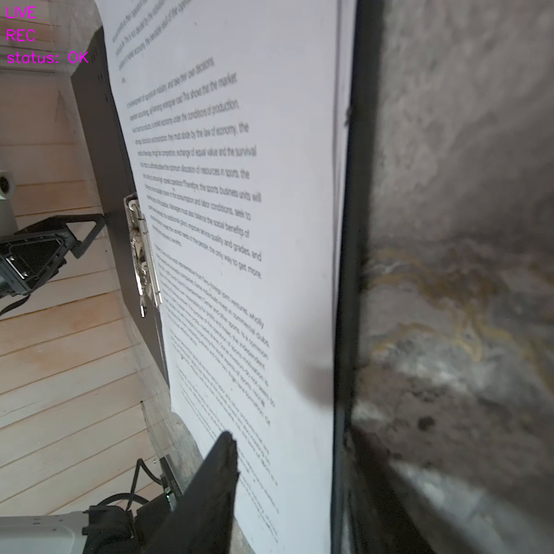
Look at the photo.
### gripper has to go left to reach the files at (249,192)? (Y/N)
Y

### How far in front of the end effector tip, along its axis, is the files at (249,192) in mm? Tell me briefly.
Close to 36 mm.

